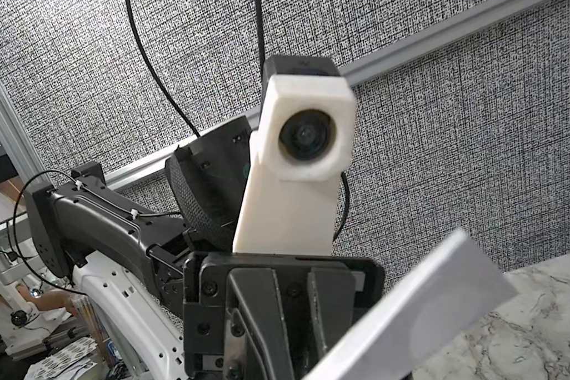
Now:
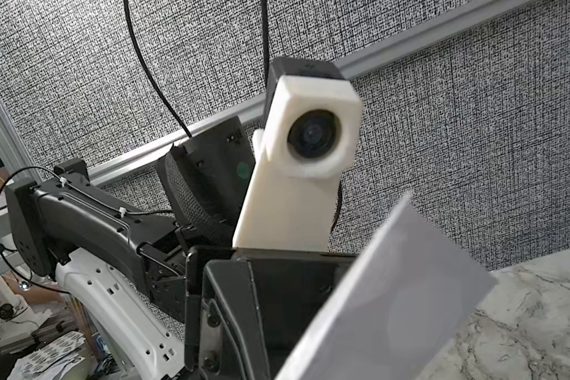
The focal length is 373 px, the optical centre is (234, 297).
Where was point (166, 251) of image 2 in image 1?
[175, 253]
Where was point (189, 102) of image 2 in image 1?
[199, 110]
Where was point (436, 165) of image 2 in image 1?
[446, 168]
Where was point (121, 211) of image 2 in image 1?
[133, 213]
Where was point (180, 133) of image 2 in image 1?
[191, 139]
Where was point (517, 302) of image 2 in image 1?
[531, 303]
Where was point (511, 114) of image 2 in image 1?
[521, 115]
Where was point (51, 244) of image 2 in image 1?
[68, 247]
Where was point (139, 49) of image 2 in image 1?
[149, 59]
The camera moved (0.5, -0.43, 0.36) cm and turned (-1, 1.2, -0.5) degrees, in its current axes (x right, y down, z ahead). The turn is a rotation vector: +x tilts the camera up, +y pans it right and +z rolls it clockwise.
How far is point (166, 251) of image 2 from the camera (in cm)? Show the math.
Same point in image 1: (175, 253)
Lens distortion: small
With the camera's turn undone = (175, 253) rotated by (1, -1.2, 0.5) degrees = (167, 246)
Disparity in y = 246 − 251 = -5 px, too small to triangulate
Estimated depth ≈ 35.5 cm
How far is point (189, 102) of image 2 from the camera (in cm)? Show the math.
Same point in image 1: (199, 110)
Lens distortion: small, but non-square pixels can throw off triangulation
Estimated depth ≈ 67.0 cm
